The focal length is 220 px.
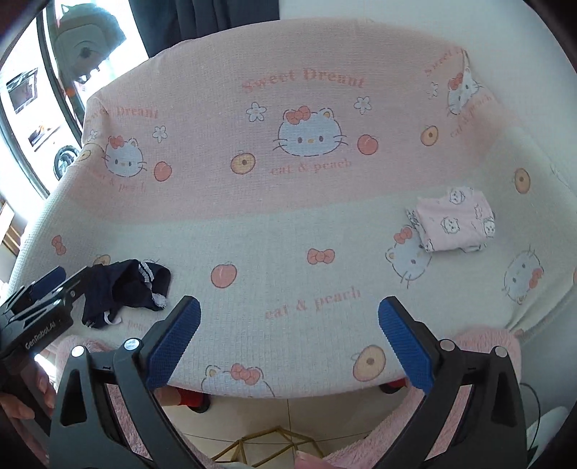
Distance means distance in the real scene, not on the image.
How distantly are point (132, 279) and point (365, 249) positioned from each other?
52.0 cm

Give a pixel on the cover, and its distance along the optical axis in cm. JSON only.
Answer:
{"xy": [288, 223], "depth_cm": 50.4}

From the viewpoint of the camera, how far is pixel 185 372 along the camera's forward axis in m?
0.332

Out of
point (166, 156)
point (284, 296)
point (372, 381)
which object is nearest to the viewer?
point (372, 381)

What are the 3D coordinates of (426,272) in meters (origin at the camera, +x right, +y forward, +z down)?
(0.281, 0.387, 0.066)

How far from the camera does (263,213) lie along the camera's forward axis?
531 millimetres

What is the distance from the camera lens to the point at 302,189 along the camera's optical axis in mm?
550

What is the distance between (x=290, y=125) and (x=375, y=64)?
1.005ft

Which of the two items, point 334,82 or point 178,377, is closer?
point 178,377

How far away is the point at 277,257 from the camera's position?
45.7 cm

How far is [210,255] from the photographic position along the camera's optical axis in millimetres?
479

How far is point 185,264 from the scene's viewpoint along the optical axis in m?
0.473

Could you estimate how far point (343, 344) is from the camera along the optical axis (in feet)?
1.111

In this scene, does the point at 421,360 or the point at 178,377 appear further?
the point at 178,377

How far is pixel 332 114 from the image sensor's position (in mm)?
516

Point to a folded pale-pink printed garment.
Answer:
(454,225)

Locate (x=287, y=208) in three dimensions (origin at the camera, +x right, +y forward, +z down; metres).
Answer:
(-0.002, 0.530, -0.077)

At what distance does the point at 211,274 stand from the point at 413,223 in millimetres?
467

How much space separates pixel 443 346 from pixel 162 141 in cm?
73.8

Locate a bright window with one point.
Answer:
(32,118)
